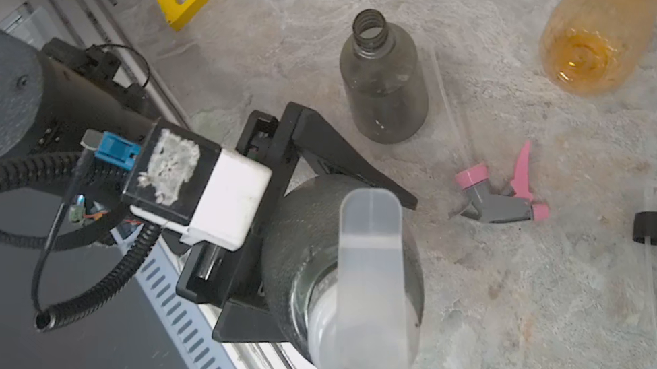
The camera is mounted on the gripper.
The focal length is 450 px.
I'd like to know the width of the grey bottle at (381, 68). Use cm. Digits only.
6.8
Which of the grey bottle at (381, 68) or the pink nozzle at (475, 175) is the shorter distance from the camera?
grey bottle
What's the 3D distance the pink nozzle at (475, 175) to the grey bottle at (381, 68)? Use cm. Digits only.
13.8
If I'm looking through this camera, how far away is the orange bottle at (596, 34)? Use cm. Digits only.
40.8
